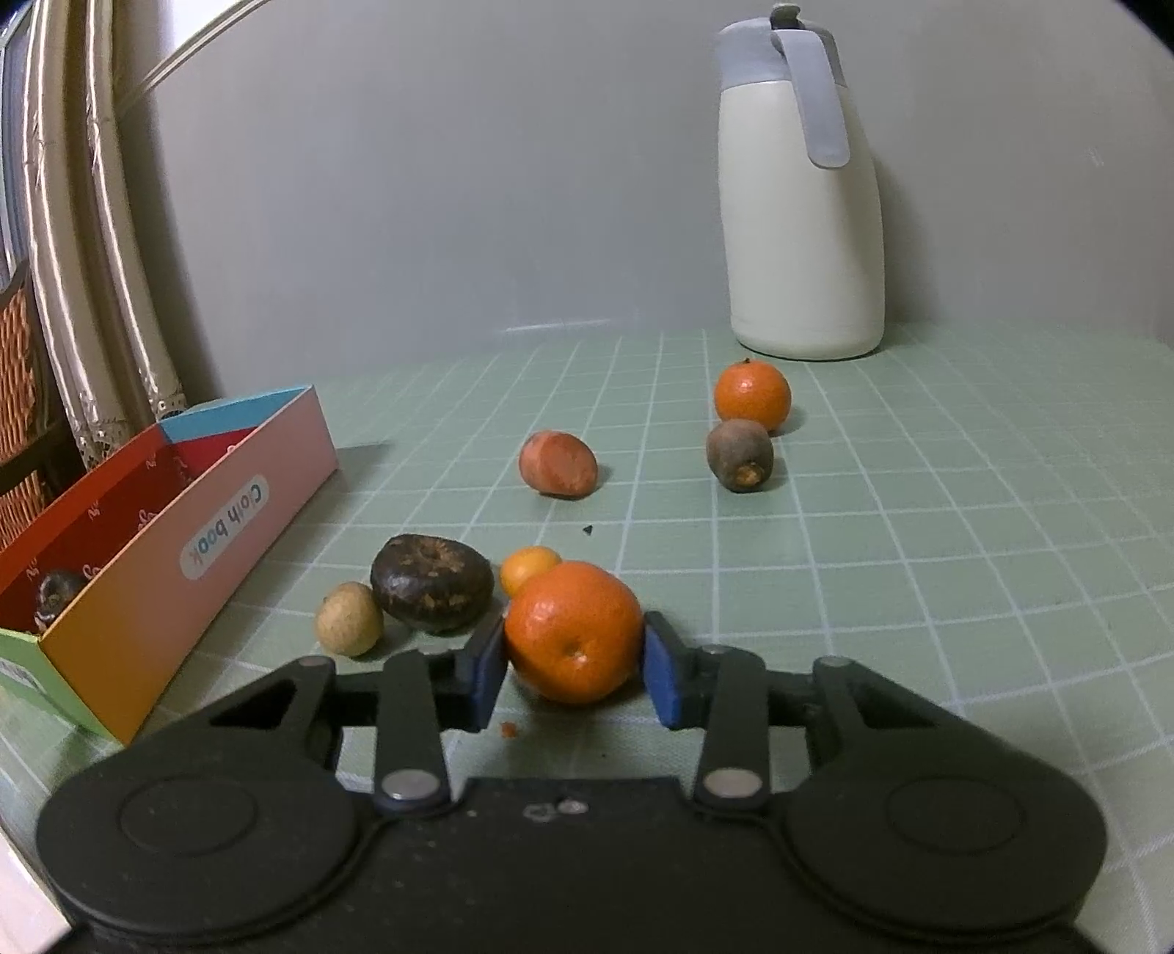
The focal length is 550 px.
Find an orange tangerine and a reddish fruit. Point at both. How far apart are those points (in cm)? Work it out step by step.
Orange tangerine: pixel (573, 630), depth ≈ 12.2 cm
Reddish fruit: pixel (557, 464), depth ≈ 24.6 cm
Offset across the image ≈ 4.6 cm
Depth offset = 24.6 − 12.2 = 12.4 cm
Distance = √(offset across the image² + depth offset²) = √(4.6² + 12.4²) = 13.2 cm
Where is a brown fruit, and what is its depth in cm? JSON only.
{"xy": [739, 453], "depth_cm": 22.3}
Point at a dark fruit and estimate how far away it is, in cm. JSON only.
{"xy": [431, 583], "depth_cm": 17.8}
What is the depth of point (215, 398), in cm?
69.7
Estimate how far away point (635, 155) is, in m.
0.43
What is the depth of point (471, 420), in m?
0.36
